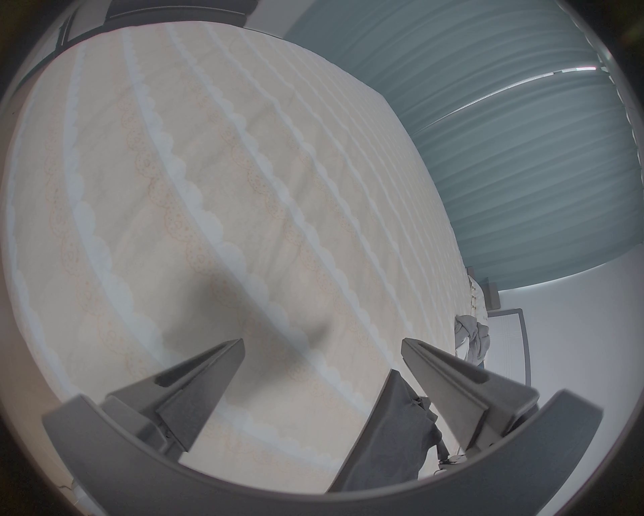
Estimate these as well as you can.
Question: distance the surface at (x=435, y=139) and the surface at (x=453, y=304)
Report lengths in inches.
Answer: around 48.0 in

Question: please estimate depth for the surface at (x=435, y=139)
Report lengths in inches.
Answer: around 39.8 in

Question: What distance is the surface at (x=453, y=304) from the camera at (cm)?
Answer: around 56.4 cm

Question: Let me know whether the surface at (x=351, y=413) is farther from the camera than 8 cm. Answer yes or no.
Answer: yes

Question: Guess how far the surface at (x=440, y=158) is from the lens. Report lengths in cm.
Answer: around 107.4 cm

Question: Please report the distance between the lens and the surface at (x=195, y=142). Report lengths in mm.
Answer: around 110 mm

